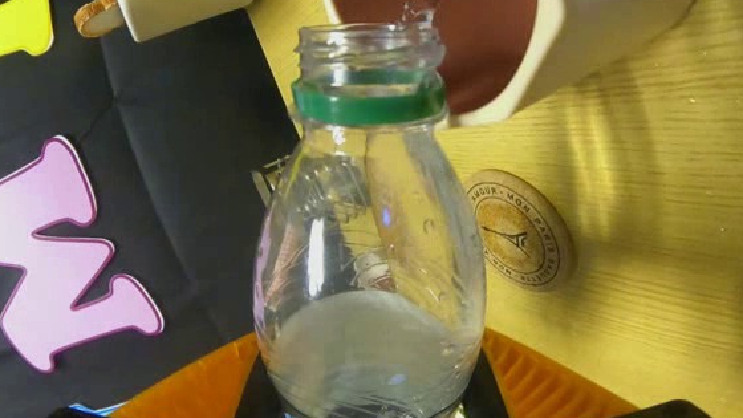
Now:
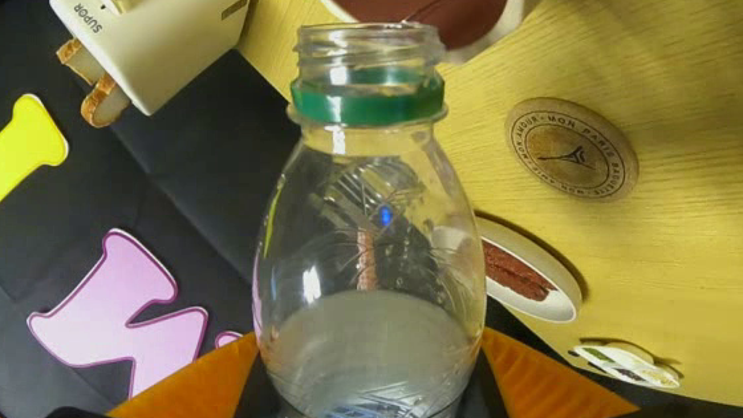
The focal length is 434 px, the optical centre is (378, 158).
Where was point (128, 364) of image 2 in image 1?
[18, 272]
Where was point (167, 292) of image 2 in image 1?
[85, 216]
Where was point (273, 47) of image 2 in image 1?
[282, 21]
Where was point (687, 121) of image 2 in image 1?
[635, 247]
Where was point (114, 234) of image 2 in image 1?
[58, 140]
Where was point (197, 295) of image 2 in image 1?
[111, 228]
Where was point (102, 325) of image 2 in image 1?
[10, 226]
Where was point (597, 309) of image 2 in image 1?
hidden
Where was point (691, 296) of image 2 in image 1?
hidden
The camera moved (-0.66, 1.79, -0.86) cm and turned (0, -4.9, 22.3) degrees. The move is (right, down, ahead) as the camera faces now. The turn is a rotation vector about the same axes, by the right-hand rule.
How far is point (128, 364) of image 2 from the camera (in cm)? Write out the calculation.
In image 1: (18, 272)
Lens distortion: too large to triangulate
Depth ~ 54.1 cm
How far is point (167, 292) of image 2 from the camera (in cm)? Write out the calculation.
In image 1: (85, 216)
Lens distortion: too large to triangulate
Depth ~ 58.2 cm
